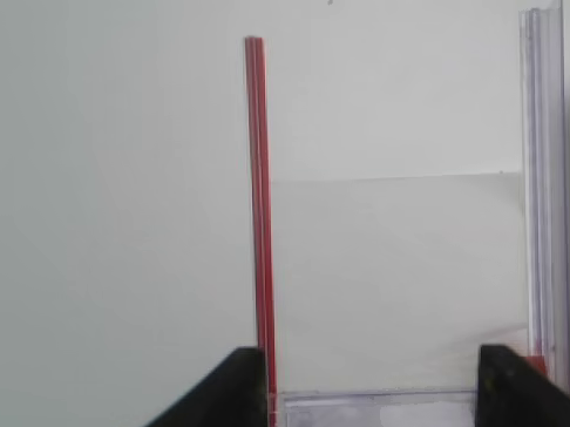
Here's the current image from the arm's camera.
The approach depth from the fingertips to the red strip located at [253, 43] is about 10.2 inches.
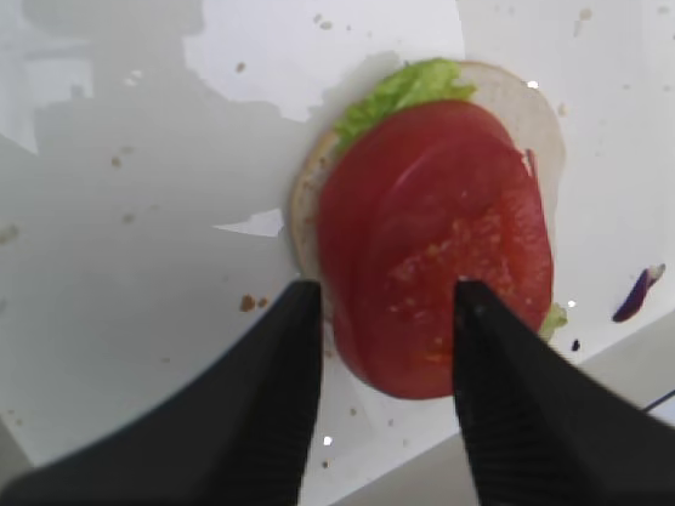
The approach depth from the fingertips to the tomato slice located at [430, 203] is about 1.3 inches.
